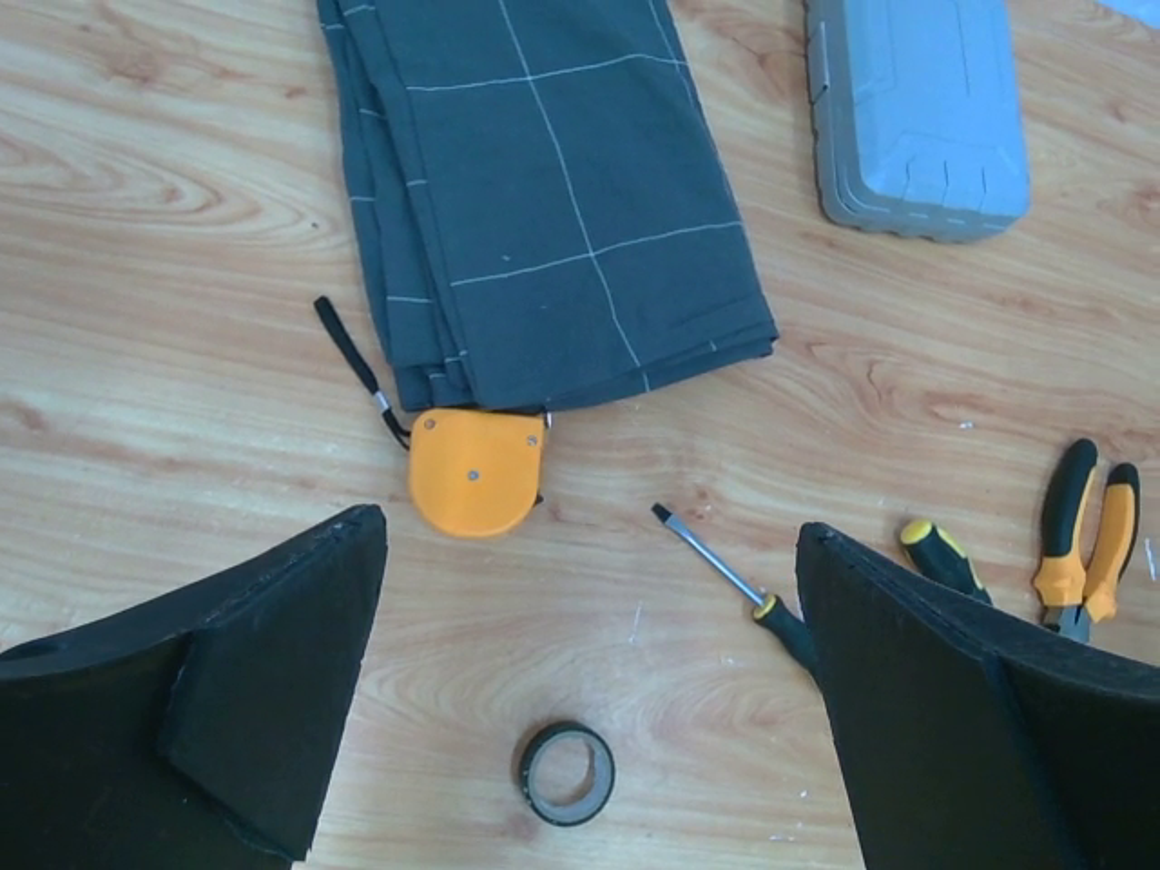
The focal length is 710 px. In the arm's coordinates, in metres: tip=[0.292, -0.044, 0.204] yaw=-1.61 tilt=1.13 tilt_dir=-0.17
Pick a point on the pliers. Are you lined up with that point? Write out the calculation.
Pliers: at (1077, 593)
Going straight down, the gripper lands at: (480, 572)
Gap right in the image ≈ 0.335 m
Gap up in the image ≈ 0.001 m
Image right, in the arm's axes = (cos(yaw), sin(yaw)) = (cos(-1.61), sin(-1.61)) = (-0.039, -0.999)
Image up, in the arm's axes = (-sin(yaw), cos(yaw)) = (0.999, -0.039)
Move = gap right · image right + gap up · image up = 0.335 · (-0.039, -0.999) + 0.001 · (0.999, -0.039) = (-0.012, -0.335) m
Target = tip + move = (0.292, -0.044) + (-0.012, -0.335) = (0.280, -0.379) m
Distance to move = √((-0.012)² + (-0.335)²) = 0.335 m
Lined up (within 0.02 m)? 0.335 ≥ 0.02, so no
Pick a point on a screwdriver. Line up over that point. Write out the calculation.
Screwdriver: at (771, 615)
Going straight down, the gripper lands at: (480, 572)
Gap right in the image ≈ 0.144 m
Gap up in the image ≈ -0.015 m
Image right, in the arm's axes = (cos(yaw), sin(yaw)) = (cos(-1.61), sin(-1.61)) = (-0.039, -0.999)
Image up, in the arm's axes = (-sin(yaw), cos(yaw)) = (0.999, -0.039)
Move = gap right · image right + gap up · image up = 0.144 · (-0.039, -0.999) + (-0.015) · (0.999, -0.039) = (-0.021, -0.143) m
Target = tip + move = (0.292, -0.044) + (-0.021, -0.143) = (0.271, -0.187) m
Distance to move = √((-0.021)² + (-0.143)²) = 0.145 m
Lined up already (within 0.02 m)? 0.145 ≥ 0.02, so no
